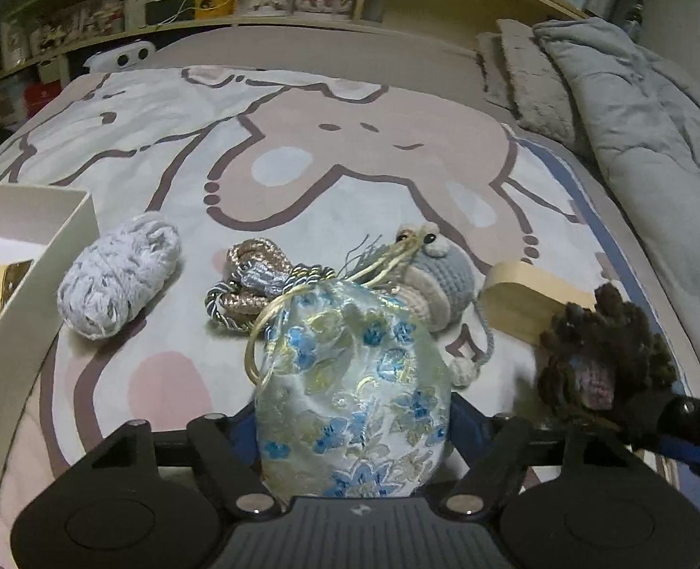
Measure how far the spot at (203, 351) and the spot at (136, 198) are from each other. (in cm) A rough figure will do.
Estimated: 15 centimeters.
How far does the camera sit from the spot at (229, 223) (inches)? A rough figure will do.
The depth is 9 inches.
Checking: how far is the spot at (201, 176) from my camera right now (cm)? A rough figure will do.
Approximately 26 centimeters.
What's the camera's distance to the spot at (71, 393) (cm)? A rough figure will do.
Its depth is about 13 centimeters.
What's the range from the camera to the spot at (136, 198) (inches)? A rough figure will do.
9 inches.
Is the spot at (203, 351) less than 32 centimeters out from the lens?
Yes
